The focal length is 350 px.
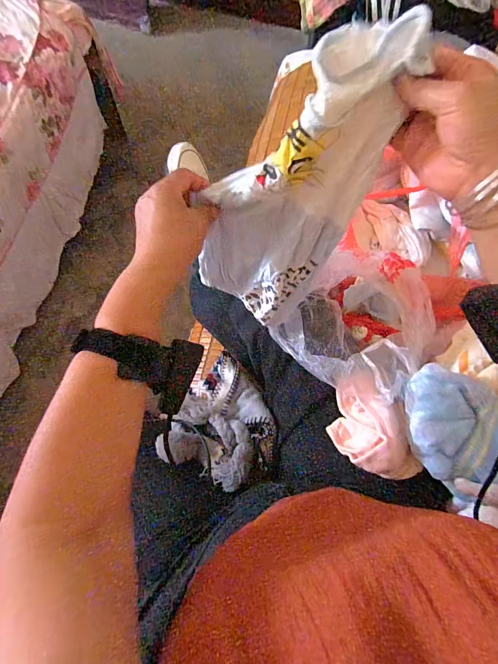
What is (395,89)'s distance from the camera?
0.911 feet

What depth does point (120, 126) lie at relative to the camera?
146.1 centimetres

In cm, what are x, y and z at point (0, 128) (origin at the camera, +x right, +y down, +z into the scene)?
(-66.4, -54.4, 93.4)

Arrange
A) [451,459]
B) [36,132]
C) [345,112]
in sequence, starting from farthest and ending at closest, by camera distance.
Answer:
[36,132]
[451,459]
[345,112]

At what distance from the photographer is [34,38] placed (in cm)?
103.0

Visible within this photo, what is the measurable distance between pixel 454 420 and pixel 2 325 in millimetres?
1190

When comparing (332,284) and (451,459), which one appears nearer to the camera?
(451,459)

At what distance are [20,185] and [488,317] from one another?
1.209 meters

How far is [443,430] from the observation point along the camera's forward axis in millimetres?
403

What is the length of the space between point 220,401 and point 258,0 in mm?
2400

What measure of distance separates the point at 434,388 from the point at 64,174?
1.304 m

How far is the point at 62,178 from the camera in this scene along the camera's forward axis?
1.189m

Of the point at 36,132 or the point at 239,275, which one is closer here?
the point at 239,275

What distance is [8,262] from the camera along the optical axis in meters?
1.044

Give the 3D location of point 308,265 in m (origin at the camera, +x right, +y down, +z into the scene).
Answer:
(0.073, -0.082, 0.427)

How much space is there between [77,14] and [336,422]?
1469 millimetres

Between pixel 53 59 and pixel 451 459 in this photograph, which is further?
pixel 53 59

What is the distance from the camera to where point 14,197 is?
1010 mm

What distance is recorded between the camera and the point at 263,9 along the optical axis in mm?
2001

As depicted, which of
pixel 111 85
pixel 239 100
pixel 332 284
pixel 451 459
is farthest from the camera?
pixel 239 100

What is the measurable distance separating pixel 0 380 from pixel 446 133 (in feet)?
4.163

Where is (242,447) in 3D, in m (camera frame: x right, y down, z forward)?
(-0.010, 0.174, 0.527)

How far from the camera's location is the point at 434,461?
40.8 cm
